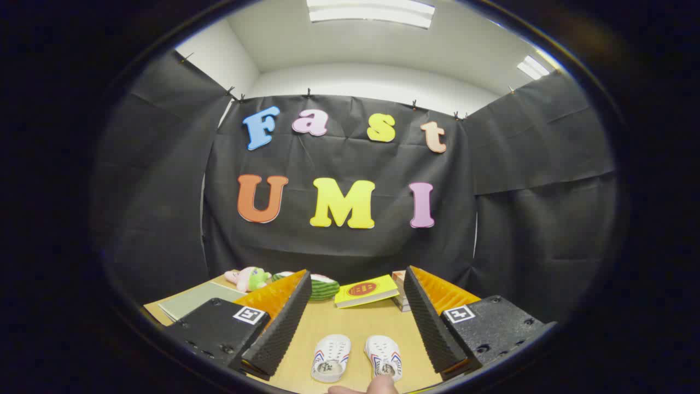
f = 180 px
- Could you check if the point at 296,85 is closer to the camera than 20 in? Write 1 for yes and 0 for no.
- 0
- Of the watermelon-slice toy at 322,288 and the point at 427,111, which has the smaller depth?
- the watermelon-slice toy at 322,288
- Given the yellow book at 365,290 and the point at 267,138, return the one farther from the camera.
- the point at 267,138
- i need the depth for the point at 256,99
[inches] Roughly is fine.
- roughly 38 in
- I need the depth offset of the point at 403,95 relative to the point at 278,275, please. [inches] Roughly is fine.
- roughly 17 in
- Give an estimate of the distance between the point at 256,99 and the yellow book at 365,290. [inches] Roughly is fine.
- roughly 61 in
- How far off is the point at 310,98 from whoever took this picture, in inches? Roughly is fine.
- roughly 40 in
